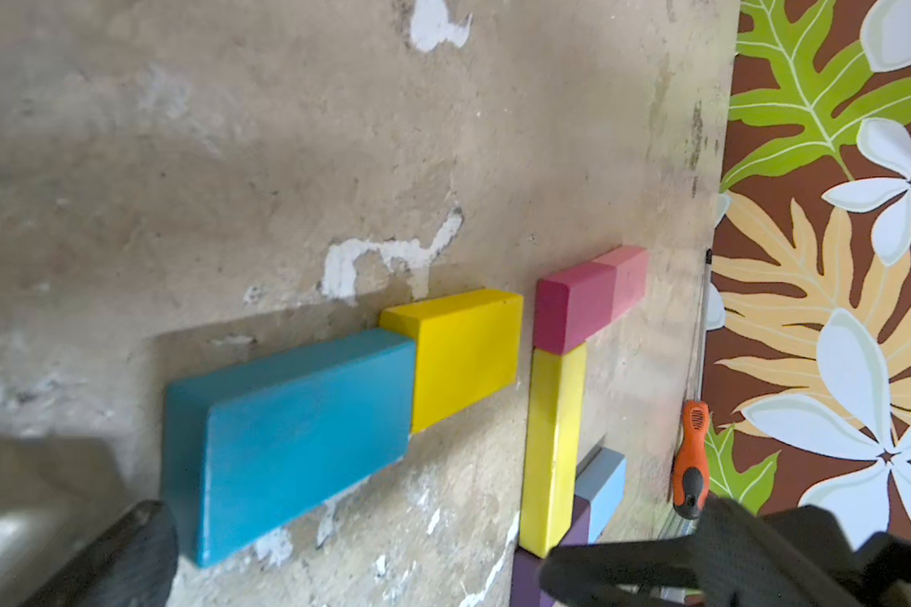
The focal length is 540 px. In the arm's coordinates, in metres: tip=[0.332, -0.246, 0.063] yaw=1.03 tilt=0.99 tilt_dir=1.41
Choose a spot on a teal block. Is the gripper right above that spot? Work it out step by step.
Teal block: pixel (286, 427)
Going straight down, the gripper lands at: (307, 463)
Gap right in the image ≈ -0.005 m
Gap up in the image ≈ 0.010 m
Image right, in the arm's axes = (cos(yaw), sin(yaw)) = (cos(1.03), sin(1.03)) = (0.515, 0.857)
Image up, in the arm's axes = (-sin(yaw), cos(yaw)) = (-0.857, 0.515)
Move = gap right × image right + gap up × image up = -0.005 × (0.515, 0.857) + 0.010 × (-0.857, 0.515) = (-0.011, 0.001) m
New position = tip + move = (0.332, -0.246) + (-0.011, 0.001) = (0.321, -0.245) m
Distance to move = √((-0.011)² + 0.001²) = 0.011 m
Lined up (within 0.02 m)? 0.011 < 0.02, so yes
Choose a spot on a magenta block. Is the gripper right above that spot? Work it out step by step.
Magenta block: pixel (575, 296)
Going straight down, the gripper lands at: (307, 463)
Gap right in the image ≈ 0.147 m
Gap up in the image ≈ 0.001 m
Image right, in the arm's axes = (cos(yaw), sin(yaw)) = (cos(1.03), sin(1.03)) = (0.515, 0.857)
Image up, in the arm's axes = (-sin(yaw), cos(yaw)) = (-0.857, 0.515)
Move = gap right × image right + gap up × image up = 0.147 × (0.515, 0.857) + 0.001 × (-0.857, 0.515) = (0.075, 0.126) m
New position = tip + move = (0.332, -0.246) + (0.075, 0.126) = (0.407, -0.120) m
Distance to move = √(0.075² + 0.126²) = 0.147 m
Lined up (within 0.02 m)? 0.147 ≥ 0.02, so no
